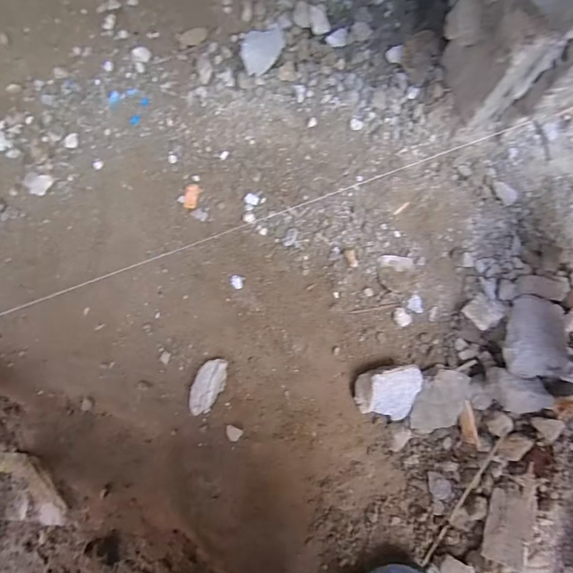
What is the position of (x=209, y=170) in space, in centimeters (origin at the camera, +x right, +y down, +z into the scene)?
(-8.8, -13.2, 45.9)

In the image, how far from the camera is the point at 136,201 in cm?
46.1

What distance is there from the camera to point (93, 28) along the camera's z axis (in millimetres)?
488

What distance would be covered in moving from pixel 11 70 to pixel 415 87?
18.76 inches

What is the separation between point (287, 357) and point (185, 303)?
0.410 feet

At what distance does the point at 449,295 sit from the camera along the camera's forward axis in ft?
1.427

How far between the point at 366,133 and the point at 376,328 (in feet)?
0.711

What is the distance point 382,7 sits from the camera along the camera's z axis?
1.473ft

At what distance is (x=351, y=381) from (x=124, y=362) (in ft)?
0.811

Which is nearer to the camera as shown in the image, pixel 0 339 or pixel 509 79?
pixel 509 79

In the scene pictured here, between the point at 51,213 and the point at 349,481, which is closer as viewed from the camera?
the point at 349,481

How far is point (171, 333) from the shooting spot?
0.438m

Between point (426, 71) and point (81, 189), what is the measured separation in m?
0.410

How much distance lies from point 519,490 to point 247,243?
388mm

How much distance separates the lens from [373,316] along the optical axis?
16.85 inches

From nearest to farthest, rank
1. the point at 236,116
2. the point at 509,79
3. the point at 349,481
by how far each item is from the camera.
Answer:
the point at 509,79, the point at 349,481, the point at 236,116

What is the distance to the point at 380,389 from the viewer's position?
0.400 meters

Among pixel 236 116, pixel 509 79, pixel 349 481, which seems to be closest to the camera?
pixel 509 79

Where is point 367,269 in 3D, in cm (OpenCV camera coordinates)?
(8.7, -1.8, 43.4)

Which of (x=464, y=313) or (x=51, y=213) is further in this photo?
(x=51, y=213)

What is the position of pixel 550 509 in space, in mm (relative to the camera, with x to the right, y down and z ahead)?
(278, 235, 427)

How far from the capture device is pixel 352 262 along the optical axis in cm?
43.1

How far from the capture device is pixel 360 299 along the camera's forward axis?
43.4 centimetres
